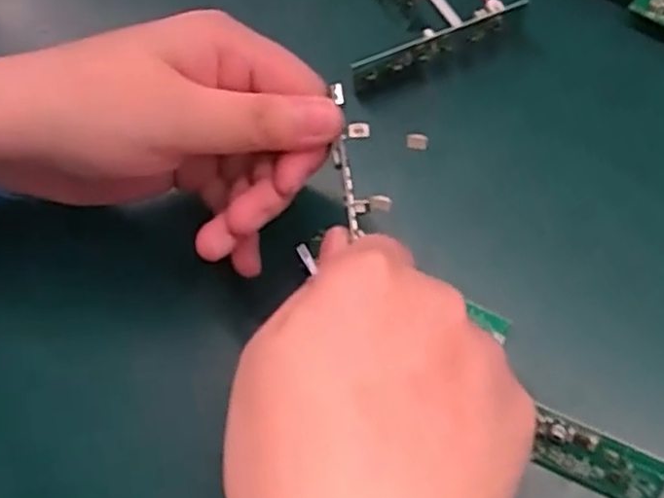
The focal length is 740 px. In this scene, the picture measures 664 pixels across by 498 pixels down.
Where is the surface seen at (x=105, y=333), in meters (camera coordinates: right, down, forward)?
(-0.096, 0.035, 0.327)

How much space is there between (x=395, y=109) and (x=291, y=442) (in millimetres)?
182

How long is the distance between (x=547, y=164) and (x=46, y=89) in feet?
0.78

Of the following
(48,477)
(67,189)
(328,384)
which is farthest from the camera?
(48,477)

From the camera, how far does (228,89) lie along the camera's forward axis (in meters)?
0.24

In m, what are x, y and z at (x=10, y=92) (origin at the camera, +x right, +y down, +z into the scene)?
(-0.104, -0.051, 0.246)

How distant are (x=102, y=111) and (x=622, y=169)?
0.26 meters

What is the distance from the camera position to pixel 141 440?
0.33 metres

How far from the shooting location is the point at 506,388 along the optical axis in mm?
202

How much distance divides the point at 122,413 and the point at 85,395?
0.057 feet

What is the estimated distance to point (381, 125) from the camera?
1.096ft

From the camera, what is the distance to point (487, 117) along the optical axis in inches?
13.63

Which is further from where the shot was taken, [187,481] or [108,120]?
[187,481]

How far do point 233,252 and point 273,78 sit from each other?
0.203 feet

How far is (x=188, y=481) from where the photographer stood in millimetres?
332

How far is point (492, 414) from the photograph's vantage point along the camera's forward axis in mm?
197

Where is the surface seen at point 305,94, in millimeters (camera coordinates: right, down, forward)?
(-9, -51, 243)

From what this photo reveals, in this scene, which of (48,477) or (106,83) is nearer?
(106,83)

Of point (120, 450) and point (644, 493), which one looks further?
point (120, 450)

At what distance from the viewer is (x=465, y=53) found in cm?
32.6

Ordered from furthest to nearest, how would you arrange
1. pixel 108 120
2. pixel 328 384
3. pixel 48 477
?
pixel 48 477 > pixel 108 120 > pixel 328 384

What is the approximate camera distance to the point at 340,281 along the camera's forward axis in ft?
0.68

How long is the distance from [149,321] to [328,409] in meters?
0.15
